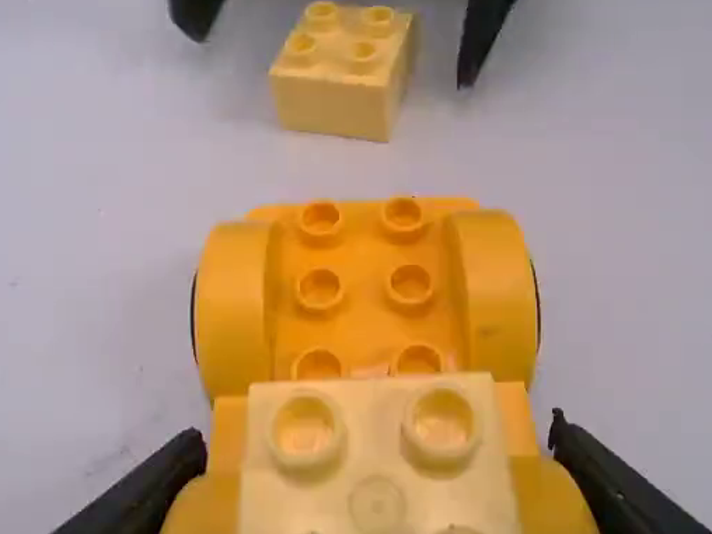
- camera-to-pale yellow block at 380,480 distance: 6.6 cm
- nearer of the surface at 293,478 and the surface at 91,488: the surface at 293,478
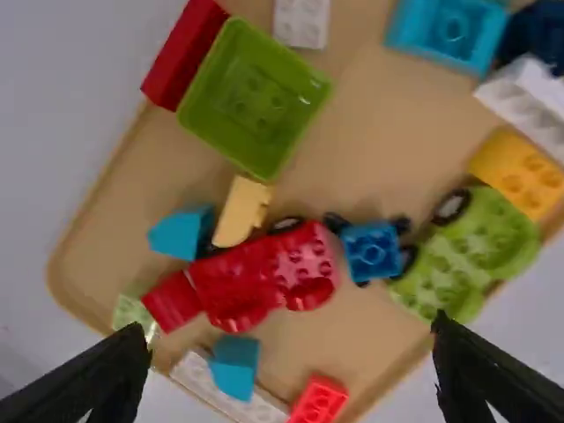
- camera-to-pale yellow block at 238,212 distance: 21.6 cm
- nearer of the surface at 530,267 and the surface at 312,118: the surface at 312,118
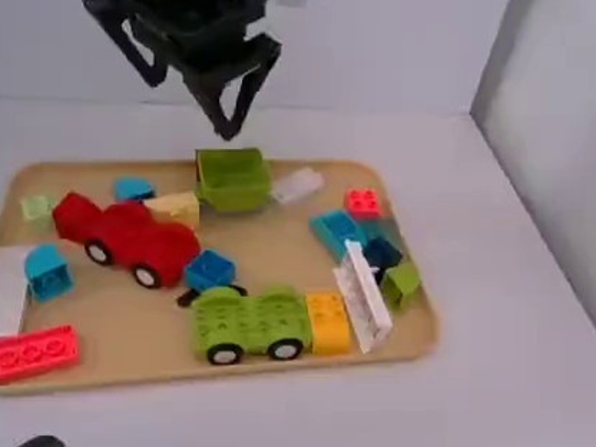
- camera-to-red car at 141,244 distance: 49.3 cm
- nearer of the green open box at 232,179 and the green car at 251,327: the green car
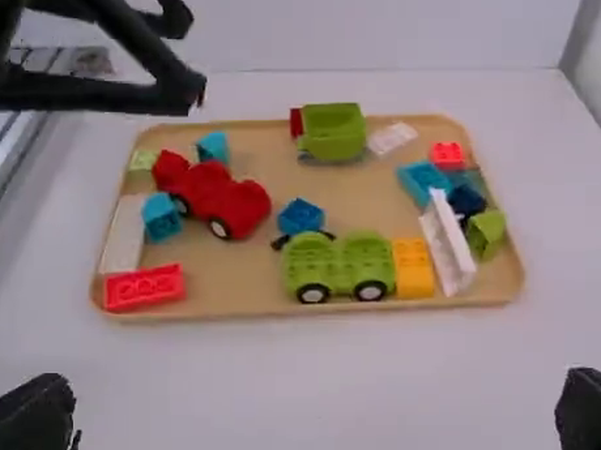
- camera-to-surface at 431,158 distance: 55.3 cm
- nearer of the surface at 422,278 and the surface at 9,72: the surface at 9,72
